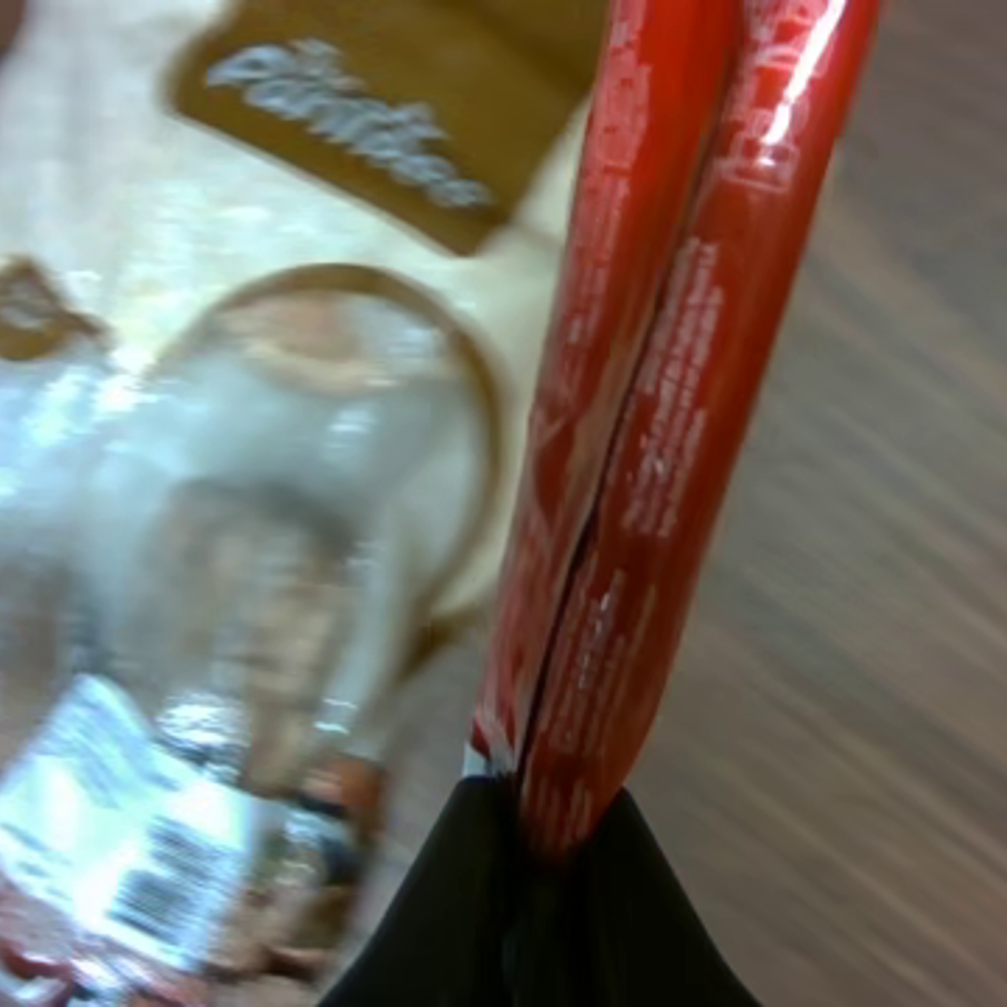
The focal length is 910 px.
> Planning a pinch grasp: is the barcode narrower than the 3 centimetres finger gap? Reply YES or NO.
YES.
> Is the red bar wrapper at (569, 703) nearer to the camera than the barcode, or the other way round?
red bar wrapper
